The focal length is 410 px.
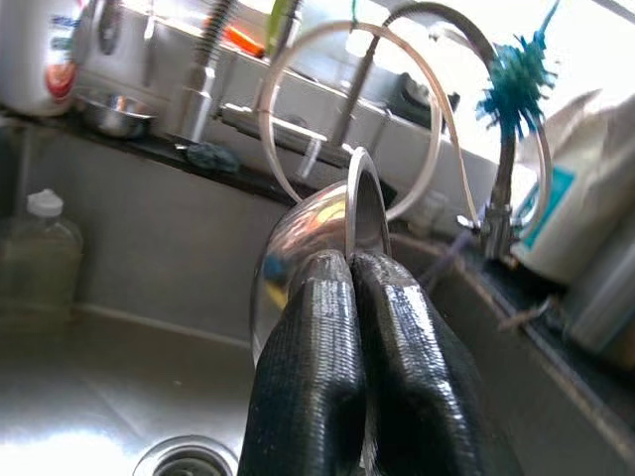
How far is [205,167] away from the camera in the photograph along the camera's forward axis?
45.3cm

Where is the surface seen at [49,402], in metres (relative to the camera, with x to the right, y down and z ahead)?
(-0.271, 0.167, 0.388)

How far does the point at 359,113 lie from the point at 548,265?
11.52 inches

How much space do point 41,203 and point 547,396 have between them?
510 mm

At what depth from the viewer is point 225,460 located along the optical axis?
40.2 cm

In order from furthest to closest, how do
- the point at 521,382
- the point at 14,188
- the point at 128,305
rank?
the point at 128,305, the point at 14,188, the point at 521,382

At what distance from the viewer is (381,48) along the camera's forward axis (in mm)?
441

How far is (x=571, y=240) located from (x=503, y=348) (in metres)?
0.155

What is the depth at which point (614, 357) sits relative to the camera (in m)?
0.366

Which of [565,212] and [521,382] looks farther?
[565,212]

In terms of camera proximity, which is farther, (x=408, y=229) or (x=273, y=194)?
(x=408, y=229)

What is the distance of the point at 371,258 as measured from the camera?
0.300 ft

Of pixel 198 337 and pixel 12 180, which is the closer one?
pixel 12 180

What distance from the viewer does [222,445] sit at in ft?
1.368

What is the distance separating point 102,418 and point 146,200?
237 mm

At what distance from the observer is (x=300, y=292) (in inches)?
2.77

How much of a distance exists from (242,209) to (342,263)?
0.412 m

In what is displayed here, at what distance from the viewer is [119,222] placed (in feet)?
1.532

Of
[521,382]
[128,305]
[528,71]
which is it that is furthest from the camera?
[128,305]

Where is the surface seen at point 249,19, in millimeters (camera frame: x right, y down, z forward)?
(-89, -267, 485)

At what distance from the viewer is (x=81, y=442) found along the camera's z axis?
368mm

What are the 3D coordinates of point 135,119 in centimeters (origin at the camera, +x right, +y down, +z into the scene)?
(-20.3, -12.6, 42.6)

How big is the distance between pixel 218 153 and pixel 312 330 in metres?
0.435
